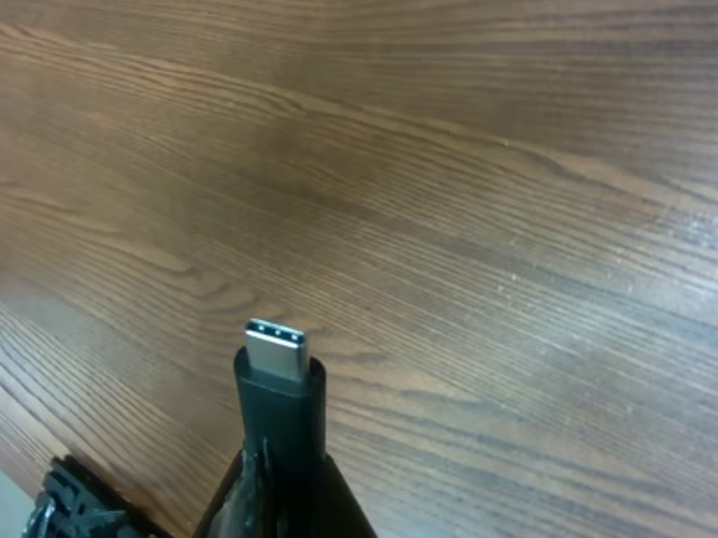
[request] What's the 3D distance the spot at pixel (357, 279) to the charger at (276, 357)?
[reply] 34.0 centimetres
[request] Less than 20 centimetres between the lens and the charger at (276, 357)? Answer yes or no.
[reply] yes
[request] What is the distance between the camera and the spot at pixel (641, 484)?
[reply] 33.8 centimetres
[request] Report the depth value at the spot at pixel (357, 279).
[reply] 42.1 centimetres
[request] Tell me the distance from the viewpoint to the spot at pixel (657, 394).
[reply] 34.2 centimetres
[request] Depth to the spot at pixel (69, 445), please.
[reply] 50.8 centimetres
